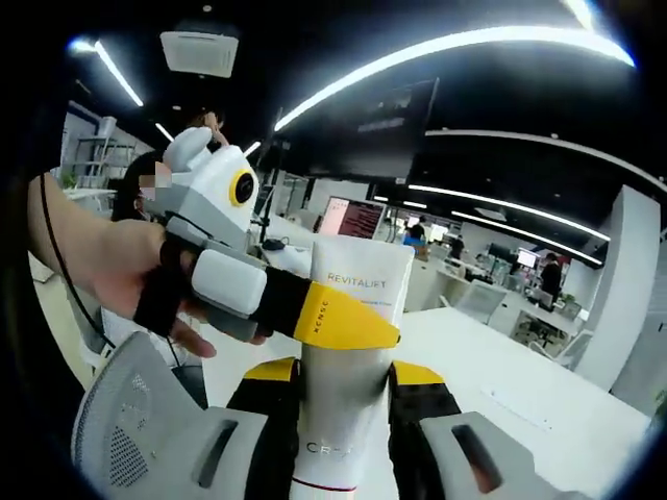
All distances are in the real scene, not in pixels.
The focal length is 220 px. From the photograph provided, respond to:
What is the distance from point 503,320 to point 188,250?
8.415ft

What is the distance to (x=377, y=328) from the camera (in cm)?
9.4

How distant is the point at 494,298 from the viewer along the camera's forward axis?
1.595 meters

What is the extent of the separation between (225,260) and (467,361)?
0.730m

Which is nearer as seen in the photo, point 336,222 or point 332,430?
point 332,430

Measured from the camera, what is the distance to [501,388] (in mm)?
432

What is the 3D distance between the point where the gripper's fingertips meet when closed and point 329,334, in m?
0.049

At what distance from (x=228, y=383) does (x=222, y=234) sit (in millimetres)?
304

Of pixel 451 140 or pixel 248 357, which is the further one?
pixel 451 140

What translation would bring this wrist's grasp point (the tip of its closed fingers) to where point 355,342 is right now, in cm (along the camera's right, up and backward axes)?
(-0.7, 1.9, 3.7)

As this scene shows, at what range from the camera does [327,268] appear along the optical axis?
0.351 ft

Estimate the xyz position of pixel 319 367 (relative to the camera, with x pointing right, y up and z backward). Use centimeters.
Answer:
(-1.3, -5.2, -9.5)

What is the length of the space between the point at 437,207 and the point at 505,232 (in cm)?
212.8

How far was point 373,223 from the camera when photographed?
672 mm

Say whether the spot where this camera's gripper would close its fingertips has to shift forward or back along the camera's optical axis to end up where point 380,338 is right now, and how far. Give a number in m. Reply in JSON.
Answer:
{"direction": "back", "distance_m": 0.034}

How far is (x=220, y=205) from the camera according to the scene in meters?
0.132

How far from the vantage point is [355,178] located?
66.8 centimetres

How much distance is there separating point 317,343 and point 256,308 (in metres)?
0.029

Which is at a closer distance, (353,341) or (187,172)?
(353,341)

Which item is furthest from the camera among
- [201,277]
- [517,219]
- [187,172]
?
[517,219]

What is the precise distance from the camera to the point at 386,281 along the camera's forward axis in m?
0.106

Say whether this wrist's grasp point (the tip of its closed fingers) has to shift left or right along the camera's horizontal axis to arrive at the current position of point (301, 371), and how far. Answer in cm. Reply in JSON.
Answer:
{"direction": "left", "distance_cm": 3.4}

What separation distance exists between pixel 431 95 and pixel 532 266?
534.1 centimetres

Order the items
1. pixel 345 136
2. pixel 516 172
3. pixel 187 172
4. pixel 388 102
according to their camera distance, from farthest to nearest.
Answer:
pixel 516 172
pixel 345 136
pixel 388 102
pixel 187 172

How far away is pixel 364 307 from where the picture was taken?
0.304 ft

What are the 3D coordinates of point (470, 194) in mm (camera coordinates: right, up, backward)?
(3037, 1595, -4619)

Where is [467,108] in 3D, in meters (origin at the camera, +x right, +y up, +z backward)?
(1.578, 1.971, -2.050)
